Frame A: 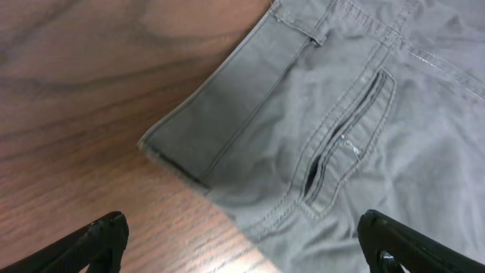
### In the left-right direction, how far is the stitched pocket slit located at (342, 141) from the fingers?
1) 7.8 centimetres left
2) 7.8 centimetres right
2) 7.8 centimetres right

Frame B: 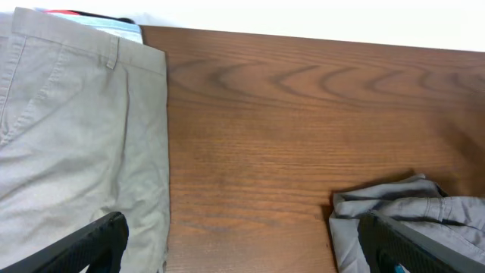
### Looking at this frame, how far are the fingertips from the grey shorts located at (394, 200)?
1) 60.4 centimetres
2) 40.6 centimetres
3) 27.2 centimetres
2) 40.6 centimetres

